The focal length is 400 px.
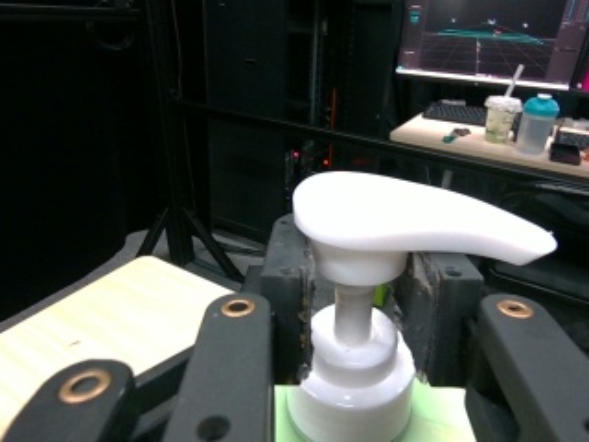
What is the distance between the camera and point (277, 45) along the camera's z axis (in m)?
1.532

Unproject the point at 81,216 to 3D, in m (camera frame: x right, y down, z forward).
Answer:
(-0.793, -0.017, 1.546)

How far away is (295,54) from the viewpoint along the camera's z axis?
206.7cm

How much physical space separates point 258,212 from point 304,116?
2.094 ft

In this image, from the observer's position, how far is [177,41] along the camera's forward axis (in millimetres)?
1463

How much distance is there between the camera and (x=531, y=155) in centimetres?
108.8

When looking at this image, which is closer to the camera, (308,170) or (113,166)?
(113,166)

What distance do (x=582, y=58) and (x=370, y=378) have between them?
155.2 cm

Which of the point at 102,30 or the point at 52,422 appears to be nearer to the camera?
the point at 52,422

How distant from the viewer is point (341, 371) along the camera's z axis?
0.098m

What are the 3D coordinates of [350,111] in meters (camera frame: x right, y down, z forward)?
(0.297, -0.574, 2.081)

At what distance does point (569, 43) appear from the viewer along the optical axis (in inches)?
48.43

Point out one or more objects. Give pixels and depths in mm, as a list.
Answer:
- bottle (354,393): 98 mm

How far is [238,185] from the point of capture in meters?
1.852

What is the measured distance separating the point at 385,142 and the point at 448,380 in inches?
43.13

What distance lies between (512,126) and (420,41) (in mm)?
500

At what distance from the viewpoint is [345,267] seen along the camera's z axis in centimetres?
8.8

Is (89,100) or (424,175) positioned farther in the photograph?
(424,175)
